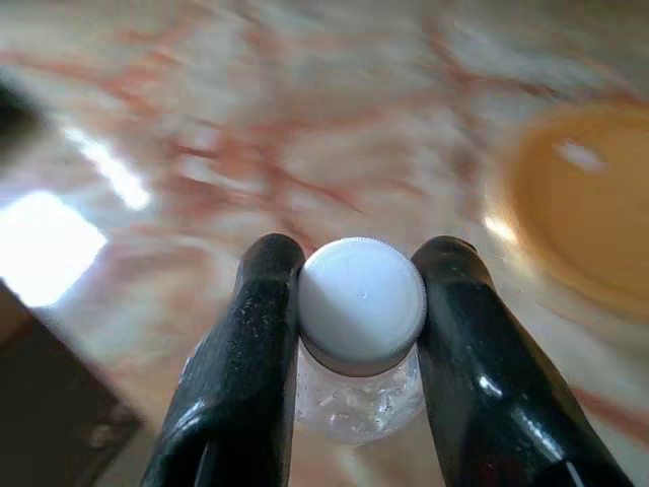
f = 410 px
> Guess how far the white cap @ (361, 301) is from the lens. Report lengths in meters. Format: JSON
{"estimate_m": 0.083}
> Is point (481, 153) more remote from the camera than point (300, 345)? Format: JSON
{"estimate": true}
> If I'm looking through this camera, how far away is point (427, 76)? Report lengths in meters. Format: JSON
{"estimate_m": 0.356}
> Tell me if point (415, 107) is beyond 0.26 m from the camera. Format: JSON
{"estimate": true}
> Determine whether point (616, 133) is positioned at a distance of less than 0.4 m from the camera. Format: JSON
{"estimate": true}
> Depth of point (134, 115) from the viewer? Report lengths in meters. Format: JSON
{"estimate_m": 0.377}
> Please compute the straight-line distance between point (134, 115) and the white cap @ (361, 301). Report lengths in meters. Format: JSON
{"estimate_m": 0.369}
